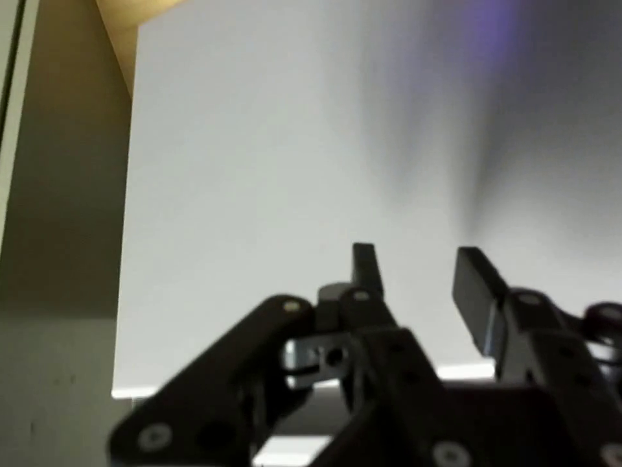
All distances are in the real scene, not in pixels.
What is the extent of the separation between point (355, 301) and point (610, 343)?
62mm

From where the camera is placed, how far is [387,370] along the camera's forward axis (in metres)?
0.09

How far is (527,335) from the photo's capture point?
10.4 cm

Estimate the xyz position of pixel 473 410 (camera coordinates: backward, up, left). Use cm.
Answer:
(-8.7, -3.3, -3.0)

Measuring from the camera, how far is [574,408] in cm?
7.8

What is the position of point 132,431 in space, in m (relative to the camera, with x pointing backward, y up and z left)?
(-0.080, -0.033, 0.030)

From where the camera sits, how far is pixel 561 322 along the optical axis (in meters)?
0.12

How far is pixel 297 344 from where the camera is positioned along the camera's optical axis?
112mm

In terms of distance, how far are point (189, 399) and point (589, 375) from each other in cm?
7.5

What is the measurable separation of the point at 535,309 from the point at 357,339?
0.166 feet

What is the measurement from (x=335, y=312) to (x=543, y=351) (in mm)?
51

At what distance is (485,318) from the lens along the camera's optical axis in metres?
0.14

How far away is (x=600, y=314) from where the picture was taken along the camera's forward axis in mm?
117

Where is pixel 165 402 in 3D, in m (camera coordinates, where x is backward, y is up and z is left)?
(-0.087, -0.031, 0.026)

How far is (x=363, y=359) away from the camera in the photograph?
0.10m

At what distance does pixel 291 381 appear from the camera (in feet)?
0.39
